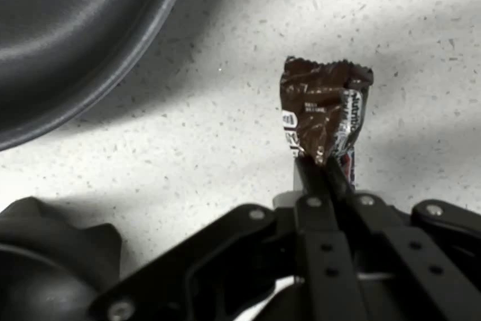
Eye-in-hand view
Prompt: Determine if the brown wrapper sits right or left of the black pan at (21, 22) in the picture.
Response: right

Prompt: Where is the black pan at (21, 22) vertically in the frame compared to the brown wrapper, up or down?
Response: up

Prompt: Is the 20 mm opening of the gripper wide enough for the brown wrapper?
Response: no

